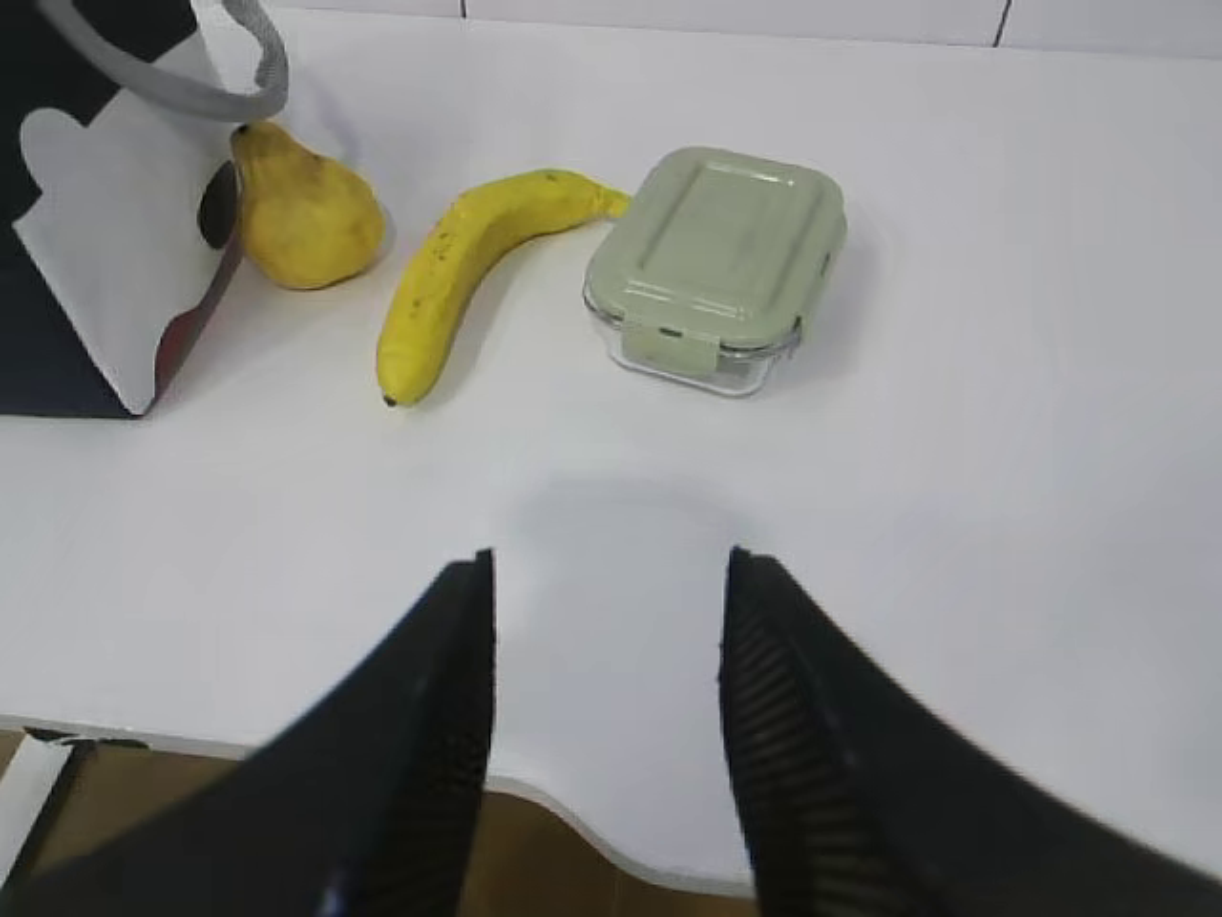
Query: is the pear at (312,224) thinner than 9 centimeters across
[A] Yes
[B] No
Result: [A] Yes
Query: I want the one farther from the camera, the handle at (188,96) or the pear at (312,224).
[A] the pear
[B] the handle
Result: [A] the pear
